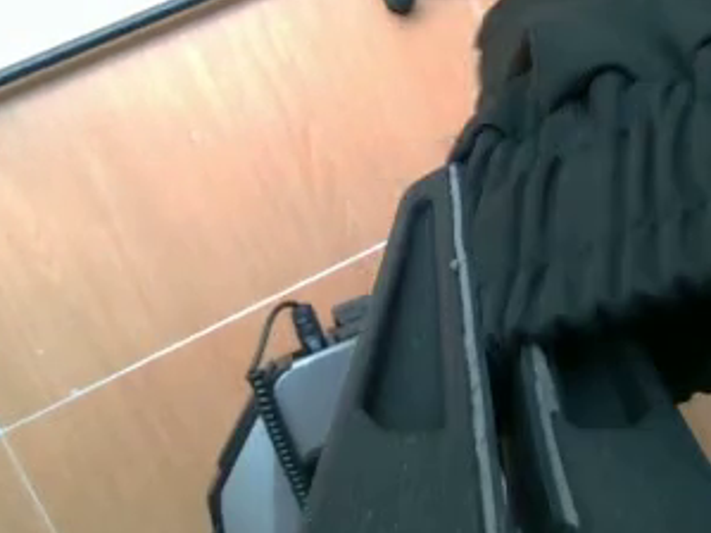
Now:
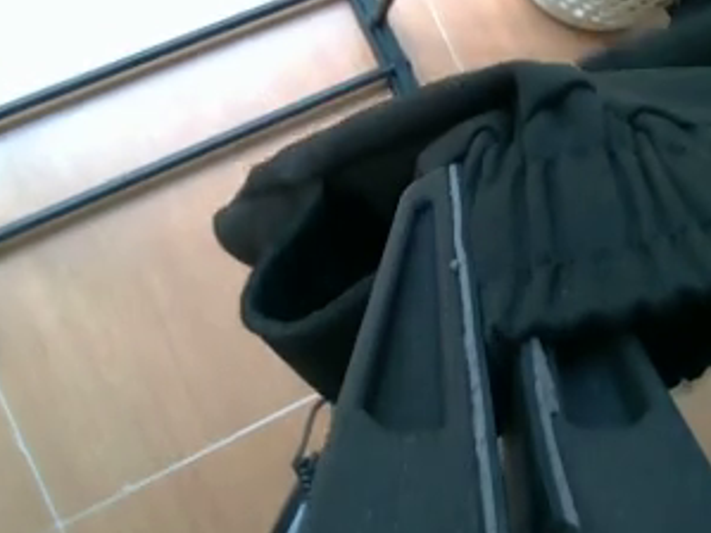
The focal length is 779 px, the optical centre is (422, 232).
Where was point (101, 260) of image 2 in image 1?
[31, 144]
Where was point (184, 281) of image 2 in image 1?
[127, 170]
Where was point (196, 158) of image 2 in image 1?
[134, 30]
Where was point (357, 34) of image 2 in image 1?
out of view
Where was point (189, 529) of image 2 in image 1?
[140, 434]
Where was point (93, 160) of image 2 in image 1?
[18, 29]
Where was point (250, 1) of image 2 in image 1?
out of view
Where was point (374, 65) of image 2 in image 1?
out of view
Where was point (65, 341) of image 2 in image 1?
out of view
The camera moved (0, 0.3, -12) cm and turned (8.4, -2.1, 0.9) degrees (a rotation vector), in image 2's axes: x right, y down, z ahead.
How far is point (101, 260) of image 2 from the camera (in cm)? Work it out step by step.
Same point in image 1: (31, 144)
Lens distortion: small
With the camera's turn undone = (31, 144) rotated by (-8.4, 2.1, -0.9) degrees = (68, 265)
Disparity in x = 68 - 101 = -33 px
Pixels from centre = 68 - 422 = -354 px
Depth = (focal length · move right - pixels from centre · move ahead) / disparity = (779 · 0 - (-354) · (-12)) / (-33) = (0 - 4248) / (-33) = -4248 / (-33) = 128.7 cm
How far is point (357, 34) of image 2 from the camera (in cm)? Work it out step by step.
Same point in image 1: out of view, so can't triangulate
Estimated depth ≈ 144.0 cm
